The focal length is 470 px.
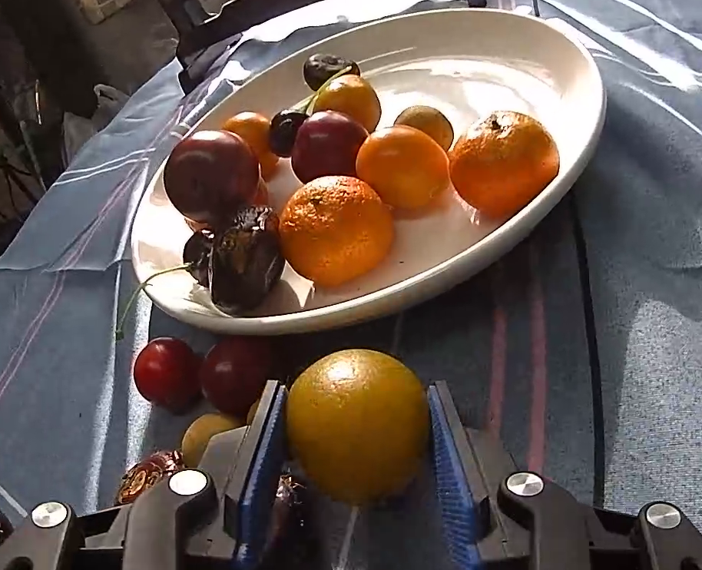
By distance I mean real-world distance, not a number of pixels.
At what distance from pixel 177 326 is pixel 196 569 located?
0.173 metres

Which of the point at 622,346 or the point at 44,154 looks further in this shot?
the point at 44,154

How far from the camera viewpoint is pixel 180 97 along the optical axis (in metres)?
0.512

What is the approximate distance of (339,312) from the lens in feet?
0.476

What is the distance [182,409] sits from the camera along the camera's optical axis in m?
0.188

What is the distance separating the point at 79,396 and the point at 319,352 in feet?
0.490

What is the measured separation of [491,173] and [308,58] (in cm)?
21.9

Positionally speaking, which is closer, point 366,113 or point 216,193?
point 216,193

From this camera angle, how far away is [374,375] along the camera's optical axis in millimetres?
118

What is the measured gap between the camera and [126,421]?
0.200 metres

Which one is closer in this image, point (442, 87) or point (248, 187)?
point (248, 187)

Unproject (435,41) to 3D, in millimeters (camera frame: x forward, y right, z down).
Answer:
(282, 56, -162)

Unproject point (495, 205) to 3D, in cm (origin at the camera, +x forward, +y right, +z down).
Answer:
(16.7, 5.3, -2.9)

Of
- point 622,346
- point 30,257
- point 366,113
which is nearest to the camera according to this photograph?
point 622,346

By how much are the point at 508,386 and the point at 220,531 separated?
10.4 cm

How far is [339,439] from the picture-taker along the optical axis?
0.364 ft

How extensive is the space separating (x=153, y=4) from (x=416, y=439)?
144.8 cm

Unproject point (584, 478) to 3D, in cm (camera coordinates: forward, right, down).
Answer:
(11.5, 6.6, 5.6)

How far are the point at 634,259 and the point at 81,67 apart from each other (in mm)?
1769

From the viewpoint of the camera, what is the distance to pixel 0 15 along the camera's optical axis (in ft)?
3.582

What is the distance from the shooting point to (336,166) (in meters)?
0.213

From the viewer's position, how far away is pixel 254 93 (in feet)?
1.041

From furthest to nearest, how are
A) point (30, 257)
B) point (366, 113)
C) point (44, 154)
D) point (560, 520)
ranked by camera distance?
point (44, 154), point (30, 257), point (366, 113), point (560, 520)
